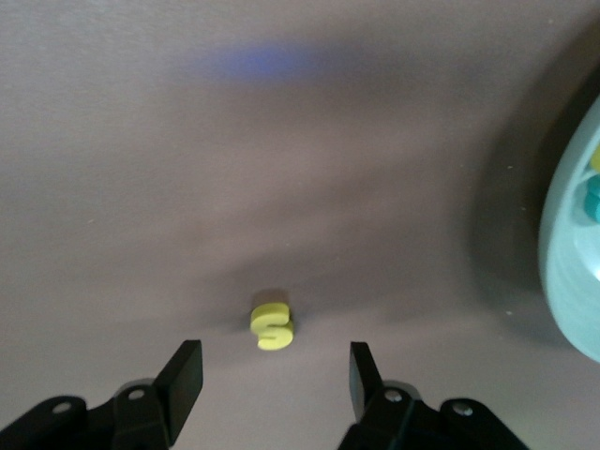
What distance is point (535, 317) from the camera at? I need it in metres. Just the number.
0.196
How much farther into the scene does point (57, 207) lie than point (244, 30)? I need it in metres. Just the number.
0.027
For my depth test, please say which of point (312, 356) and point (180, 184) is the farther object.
point (312, 356)
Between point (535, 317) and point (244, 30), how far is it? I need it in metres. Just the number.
0.202
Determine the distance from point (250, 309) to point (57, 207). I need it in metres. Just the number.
0.098
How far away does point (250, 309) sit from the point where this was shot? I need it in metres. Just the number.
0.185
